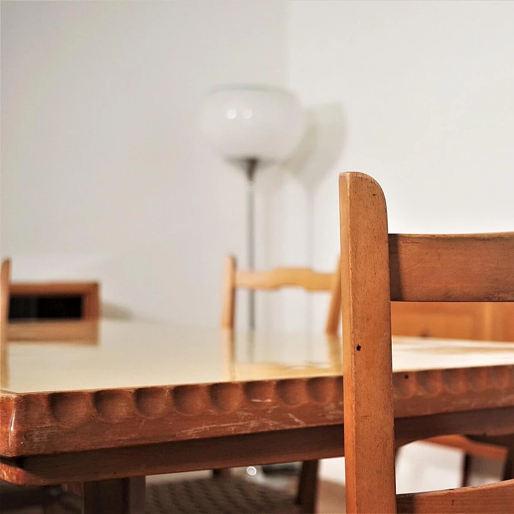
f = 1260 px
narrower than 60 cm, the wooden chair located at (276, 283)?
yes

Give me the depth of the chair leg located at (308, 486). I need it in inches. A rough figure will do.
Maybe 137 in.

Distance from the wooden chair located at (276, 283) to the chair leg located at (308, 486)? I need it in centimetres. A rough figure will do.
66 cm

